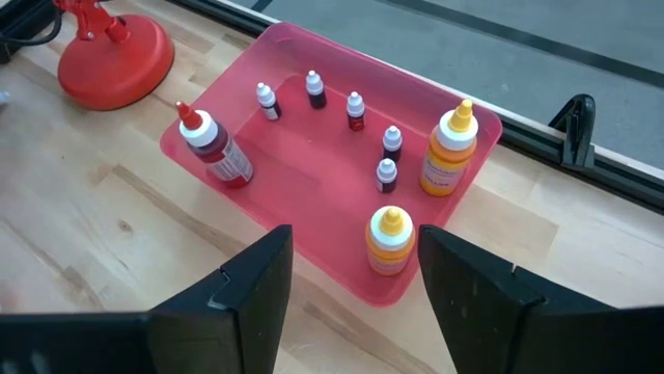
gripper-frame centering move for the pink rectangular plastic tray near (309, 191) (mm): 32 left / 71 down
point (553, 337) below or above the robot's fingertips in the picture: below
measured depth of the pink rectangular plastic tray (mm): 343
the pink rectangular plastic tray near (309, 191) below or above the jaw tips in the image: above
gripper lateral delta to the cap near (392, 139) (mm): 46 right
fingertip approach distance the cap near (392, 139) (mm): 209
